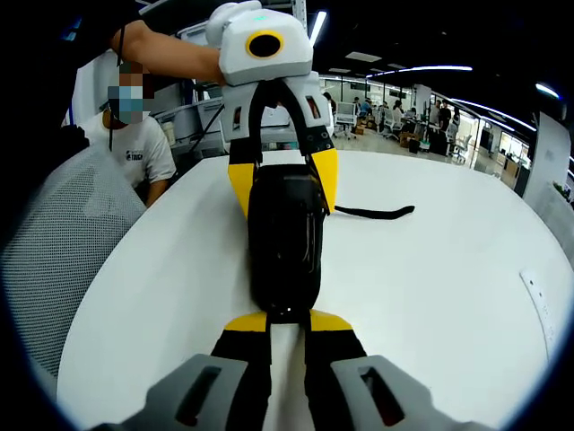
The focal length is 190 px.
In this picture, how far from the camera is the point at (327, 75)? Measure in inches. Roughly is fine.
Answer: 176 inches
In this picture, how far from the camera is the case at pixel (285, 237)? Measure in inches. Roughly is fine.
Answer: 4 inches
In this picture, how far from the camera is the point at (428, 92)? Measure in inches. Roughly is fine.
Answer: 134 inches
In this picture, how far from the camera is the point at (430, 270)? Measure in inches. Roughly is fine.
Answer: 6 inches
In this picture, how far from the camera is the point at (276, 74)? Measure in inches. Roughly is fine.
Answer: 5 inches
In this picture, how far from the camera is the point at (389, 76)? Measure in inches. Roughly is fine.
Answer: 156 inches
